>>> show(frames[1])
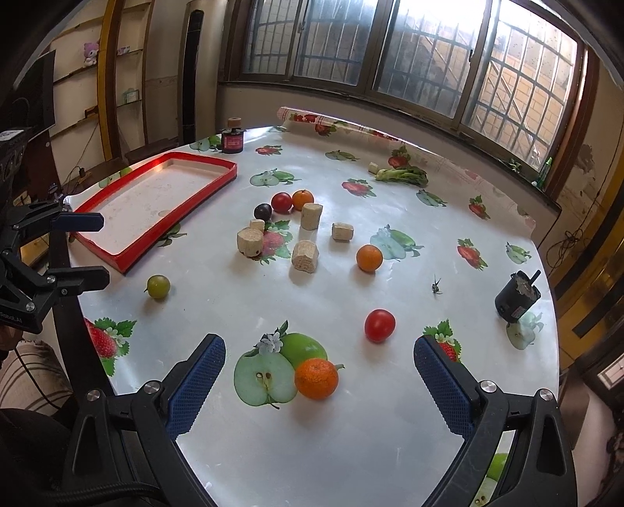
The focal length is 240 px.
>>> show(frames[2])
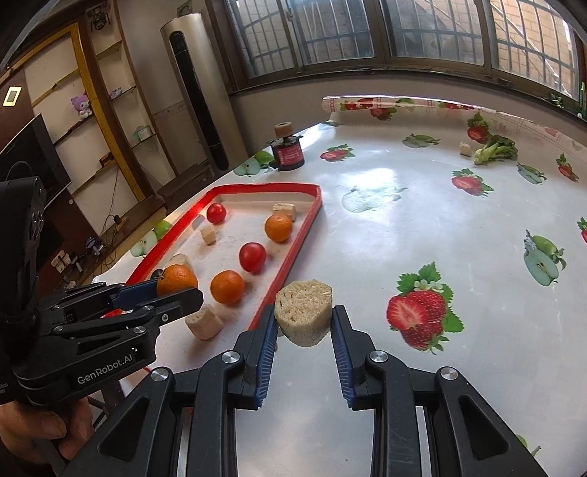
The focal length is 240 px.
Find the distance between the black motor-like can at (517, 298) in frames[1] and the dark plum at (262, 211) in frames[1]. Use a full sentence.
The black motor-like can at (517, 298) in frames[1] and the dark plum at (262, 211) in frames[1] are 40.2 centimetres apart.
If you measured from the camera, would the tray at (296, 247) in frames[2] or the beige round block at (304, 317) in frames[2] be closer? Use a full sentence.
Of the tray at (296, 247) in frames[2] and the beige round block at (304, 317) in frames[2], the one in front from the camera's view is the beige round block.
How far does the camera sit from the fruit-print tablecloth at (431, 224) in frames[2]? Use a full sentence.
The camera is separated from the fruit-print tablecloth at (431, 224) in frames[2] by 25.9 centimetres.
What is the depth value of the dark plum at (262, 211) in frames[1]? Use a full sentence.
The dark plum at (262, 211) in frames[1] is at a depth of 33.4 centimetres.
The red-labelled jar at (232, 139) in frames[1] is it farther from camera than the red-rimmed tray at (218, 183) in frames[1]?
Yes.
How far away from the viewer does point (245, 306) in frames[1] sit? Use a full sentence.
The camera sees point (245, 306) in frames[1] at a depth of 24.3 centimetres.
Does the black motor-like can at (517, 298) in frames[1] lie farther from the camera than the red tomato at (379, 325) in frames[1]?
Yes.
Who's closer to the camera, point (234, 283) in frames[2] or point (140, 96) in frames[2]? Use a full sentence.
From the camera's viewpoint, the closer of point (234, 283) in frames[2] and point (140, 96) in frames[2] is point (234, 283) in frames[2].
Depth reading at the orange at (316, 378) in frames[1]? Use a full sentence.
The orange at (316, 378) in frames[1] appears at a camera distance of 17.5 centimetres.
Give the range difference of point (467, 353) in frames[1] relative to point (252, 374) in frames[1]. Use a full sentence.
Subtracting the depth of point (252, 374) in frames[1] from that of point (467, 353) in frames[1] gives 4.5 centimetres.
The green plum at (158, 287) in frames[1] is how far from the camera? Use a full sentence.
Looking through the camera, the green plum at (158, 287) in frames[1] is about 21.5 centimetres away.
